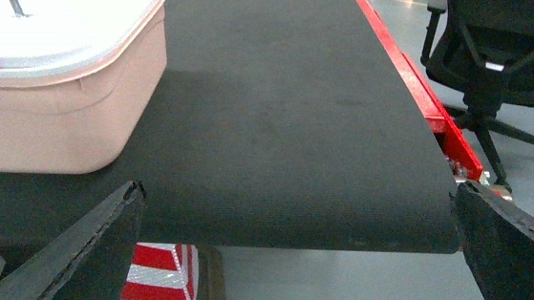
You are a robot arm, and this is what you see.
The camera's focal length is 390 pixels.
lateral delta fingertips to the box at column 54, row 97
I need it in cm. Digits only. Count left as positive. 20.0
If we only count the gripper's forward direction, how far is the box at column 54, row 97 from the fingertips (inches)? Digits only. 9.1
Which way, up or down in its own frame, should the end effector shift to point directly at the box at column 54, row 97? down
